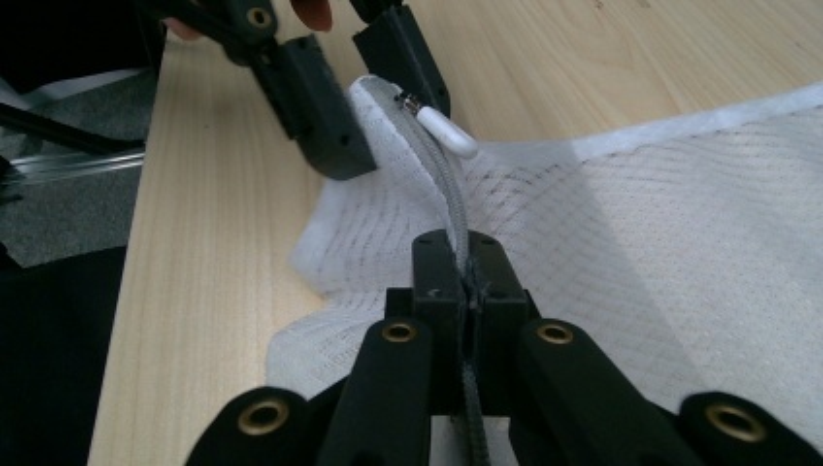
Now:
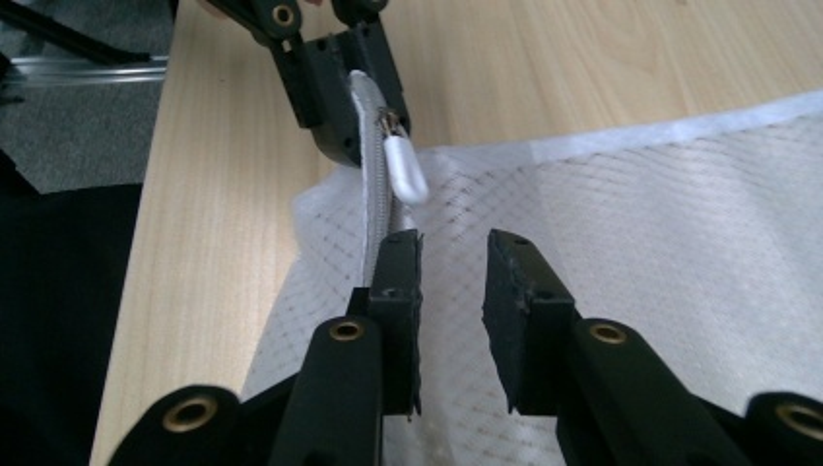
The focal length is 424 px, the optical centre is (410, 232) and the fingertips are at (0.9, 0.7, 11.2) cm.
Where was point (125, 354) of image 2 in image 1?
[112, 412]
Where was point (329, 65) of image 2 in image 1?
[312, 62]
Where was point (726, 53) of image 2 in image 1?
[700, 43]
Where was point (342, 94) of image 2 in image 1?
[331, 90]
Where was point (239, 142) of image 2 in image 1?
[227, 181]
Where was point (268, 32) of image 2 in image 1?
[245, 38]
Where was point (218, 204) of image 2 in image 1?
[208, 244]
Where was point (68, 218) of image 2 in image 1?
[55, 283]
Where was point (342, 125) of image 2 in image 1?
[336, 122]
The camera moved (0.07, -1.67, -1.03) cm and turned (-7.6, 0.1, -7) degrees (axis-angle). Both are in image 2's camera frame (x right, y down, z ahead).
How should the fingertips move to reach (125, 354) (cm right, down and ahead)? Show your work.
In image 1: (112, 412)
Lens distortion: small
Without the rotation = (112, 412) rotated by (7.6, -0.1, 7) degrees = (107, 314)
Shift in y = 314 - 354 = -40 px
Pixels from centre = 314 - 232 = 82 px
Depth = (focal length * move down - pixels from centre * move ahead) / shift = (424 * (-1.67) - 82 * (-1.03)) / (-40) = (-708.08 - (-84.46)) / (-40) = -623.62 / (-40) = 15.6 cm
Right of the camera = (x - centre x) * depth / focal length = (125 - 410) * 15.6 / 424 = -10.5 cm
Down from the camera = (y - centre y) * depth / focal length = (354 - 232) * 15.6 / 424 = 4.5 cm
From the fingertips = (right, down, depth) - fingertips = (-10.5, 4.5, 15.6) - (0.9, 0.7, 11.2) = (-11.4, 3.8, 4.4) cm
Is that point where the fingertips would close? no
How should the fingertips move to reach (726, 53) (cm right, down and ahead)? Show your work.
In image 1: (700, 43)
Lens distortion: small
Without the rotation = (700, 43) rotated by (7.6, -0.1, 7) degrees = (744, 12)
Shift in y = 12 - 53 = -41 px
Pixels from centre = 12 - 232 = -220 px
Depth = (focal length * move down - pixels from centre * move ahead) / shift = (424 * (-1.67) - (-220) * (-1.03)) / (-41) = (-708.08 - 226.6) / (-41) = -934.68 / (-41) = 22.8 cm
Right of the camera ≈ 17.2 cm
Down from the camera ≈ -9.8 cm
From the fingertips = (right, down, depth) - fingertips = (17.2, -9.8, 22.8) - (0.9, 0.7, 11.2) = (16.3, -10.5, 11.6) cm
Is that point where the fingertips would close? no
